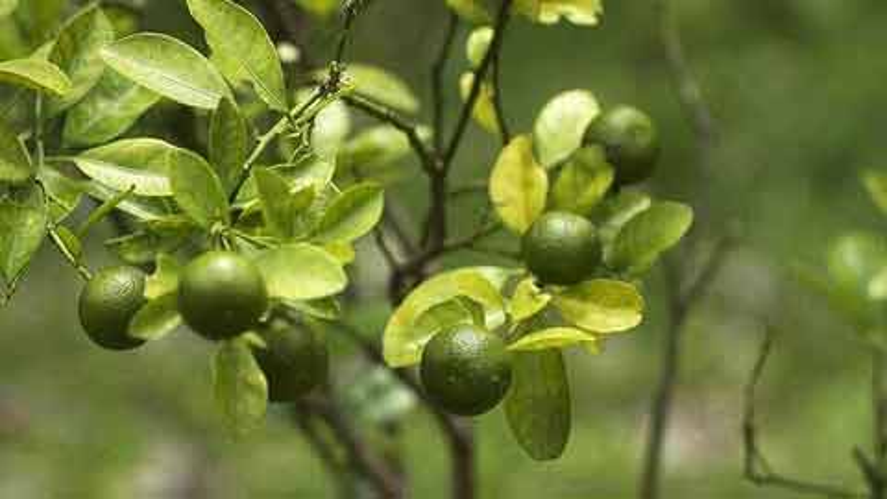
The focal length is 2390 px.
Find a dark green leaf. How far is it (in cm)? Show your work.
Location: (540, 403)
Endpoints: (536, 352), (542, 459)
Apparent size = √((542 − 536)² + (459 − 352)²) = 107 px
Real size ≈ 4.5 cm
Distance = focal length × real size / apparent size = 2390 × 4.5 / 107 = 100.5 cm
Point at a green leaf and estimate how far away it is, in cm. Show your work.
Location: (167, 69)
Endpoints: (109, 45), (230, 95)
Apparent size = √((230 − 109)² + (95 − 45)²) = 131 px
Real size ≈ 5.3 cm
Distance = focal length × real size / apparent size = 2390 × 5.3 / 131 = 96.7 cm
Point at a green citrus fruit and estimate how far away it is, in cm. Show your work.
Location: (466, 370)
Endpoints: (424, 352), (507, 389)
Apparent size = √((507 − 424)² + (389 − 352)²) = 91 px
Real size ≈ 3.7 cm
Distance = focal length × real size / apparent size = 2390 × 3.7 / 91 = 97.2 cm
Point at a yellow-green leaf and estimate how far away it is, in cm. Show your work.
Location: (518, 185)
Endpoints: (518, 137), (520, 233)
Apparent size = √((520 − 518)² + (233 − 137)²) = 96 px
Real size ≈ 4.3 cm
Distance = focal length × real size / apparent size = 2390 × 4.3 / 96 = 107.1 cm
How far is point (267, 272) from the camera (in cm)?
92.0
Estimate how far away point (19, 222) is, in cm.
97.0
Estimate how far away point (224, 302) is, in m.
0.882
